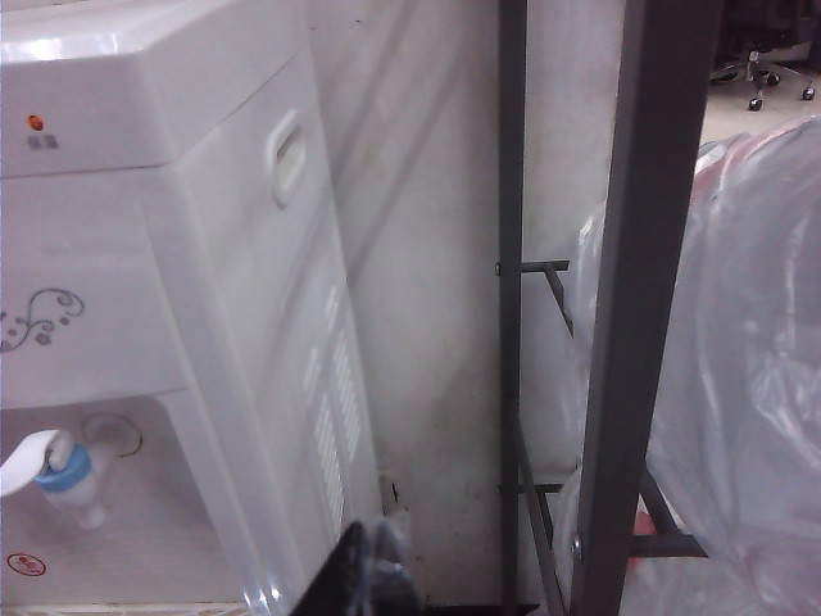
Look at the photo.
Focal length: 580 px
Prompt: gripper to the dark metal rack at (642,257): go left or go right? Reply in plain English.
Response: Confirmed: right.

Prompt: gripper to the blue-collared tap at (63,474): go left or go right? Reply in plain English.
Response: Confirmed: left.

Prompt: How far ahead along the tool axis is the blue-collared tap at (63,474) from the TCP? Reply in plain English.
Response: The blue-collared tap at (63,474) is 13.2 cm ahead.

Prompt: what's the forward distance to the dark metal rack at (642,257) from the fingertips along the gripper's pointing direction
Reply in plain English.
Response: 13.4 cm more.

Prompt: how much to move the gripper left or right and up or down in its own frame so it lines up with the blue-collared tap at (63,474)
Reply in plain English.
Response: It's 16.4 cm to the left and 13.4 cm down in the gripper's frame.

